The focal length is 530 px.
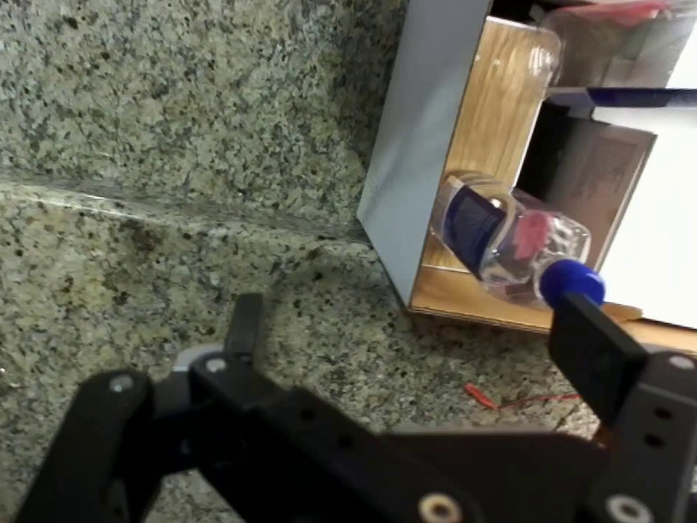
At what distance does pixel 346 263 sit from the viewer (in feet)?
1.704

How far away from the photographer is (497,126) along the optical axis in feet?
1.452

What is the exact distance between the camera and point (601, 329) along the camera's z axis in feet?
0.457

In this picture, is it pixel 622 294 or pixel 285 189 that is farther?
pixel 285 189

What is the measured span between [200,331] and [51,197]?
0.599 feet

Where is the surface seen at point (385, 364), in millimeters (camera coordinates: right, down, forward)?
(39, 109, 566)

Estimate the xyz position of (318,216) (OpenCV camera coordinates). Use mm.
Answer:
(-36, -52, 618)

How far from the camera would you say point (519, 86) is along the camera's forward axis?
43.3 centimetres

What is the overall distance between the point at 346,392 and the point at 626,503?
51.0 cm

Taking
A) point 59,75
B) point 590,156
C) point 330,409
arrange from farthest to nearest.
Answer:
1. point 59,75
2. point 590,156
3. point 330,409

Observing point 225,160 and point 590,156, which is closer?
point 590,156

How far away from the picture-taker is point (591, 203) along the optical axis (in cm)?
46.0

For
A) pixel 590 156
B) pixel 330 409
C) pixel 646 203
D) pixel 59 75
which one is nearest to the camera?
pixel 330 409

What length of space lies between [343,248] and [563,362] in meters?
0.367

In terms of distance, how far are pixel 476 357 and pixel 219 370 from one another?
1.652 feet

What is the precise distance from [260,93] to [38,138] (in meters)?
0.239

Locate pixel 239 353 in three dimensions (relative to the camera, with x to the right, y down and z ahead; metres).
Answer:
(-0.025, 0.022, 0.123)

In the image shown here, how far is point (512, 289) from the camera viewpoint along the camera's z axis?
34.2 cm

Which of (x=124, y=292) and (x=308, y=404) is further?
(x=124, y=292)

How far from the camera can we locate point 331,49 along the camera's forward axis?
56.1 cm

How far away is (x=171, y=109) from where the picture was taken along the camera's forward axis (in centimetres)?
55.3

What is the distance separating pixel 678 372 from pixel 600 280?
19.0 centimetres

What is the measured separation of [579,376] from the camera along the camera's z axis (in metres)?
0.150
